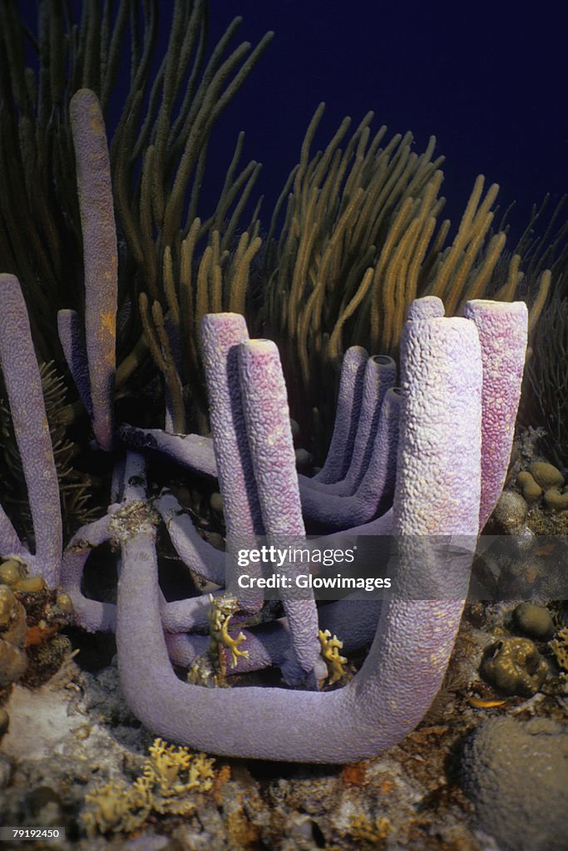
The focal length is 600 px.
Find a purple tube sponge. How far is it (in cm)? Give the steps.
Location: (399, 626)
Edge pixels: (212, 748), (477, 340)
Size in pixels = sqrt((477 - 212)^2 + (748 - 340)^2) = 487 px
True size: about 44.2 cm
Depth = focal length * true size / size in pixels = 600 * 44.2 / 487 = 54.5 cm
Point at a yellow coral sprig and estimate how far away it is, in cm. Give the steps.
Location: (149, 789)
Edge pixels: (82, 823), (212, 759)
Size in pixels = sqrt((212 - 82)^2 + (823 - 759)^2) = 145 px
True size: about 13.6 cm
Depth = focal length * true size / size in pixels = 600 * 13.6 / 145 = 56.3 cm
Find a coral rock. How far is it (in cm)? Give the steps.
Location: (515, 666)
Edge pixels: (483, 656), (545, 676)
Size in pixels = sqrt((545 - 483)^2 + (676 - 656)^2) = 65 px
True size: about 7.5 cm
Depth = focal length * true size / size in pixels = 600 * 7.5 / 65 = 69.2 cm
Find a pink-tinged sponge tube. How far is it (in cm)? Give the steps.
Location: (97, 254)
Edge pixels: (86, 89), (107, 449)
Size in pixels = sqrt((107 - 86)^2 + (449 - 89)^2) = 361 px
True size: about 43.4 cm
Depth = focal length * true size / size in pixels = 600 * 43.4 / 361 = 72.1 cm
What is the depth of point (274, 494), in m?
0.546
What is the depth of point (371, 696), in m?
0.541
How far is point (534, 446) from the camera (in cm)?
101.8
